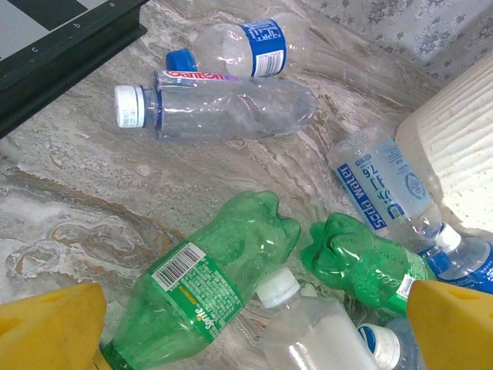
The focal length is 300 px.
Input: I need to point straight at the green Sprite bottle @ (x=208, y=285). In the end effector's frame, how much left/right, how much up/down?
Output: The gripper should go 0.03 metres to the left and 0.06 metres down.
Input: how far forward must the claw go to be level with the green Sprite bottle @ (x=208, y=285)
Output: Approximately 0.06 metres.
